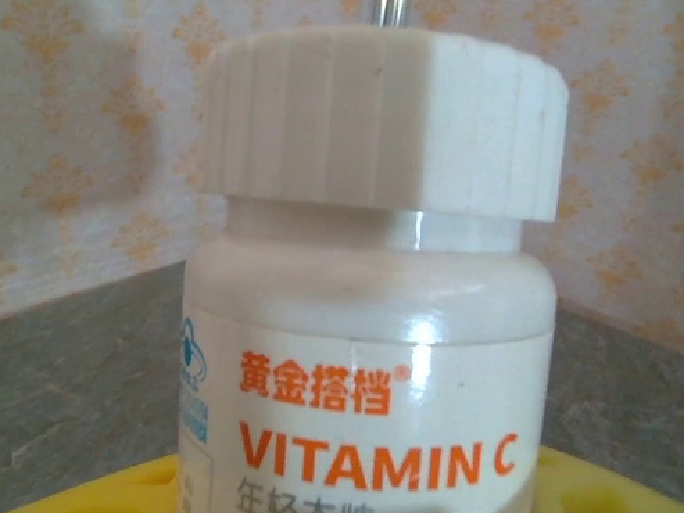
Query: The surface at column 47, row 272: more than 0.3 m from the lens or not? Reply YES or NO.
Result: YES
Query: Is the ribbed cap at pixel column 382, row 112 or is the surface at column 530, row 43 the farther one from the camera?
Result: The surface at column 530, row 43
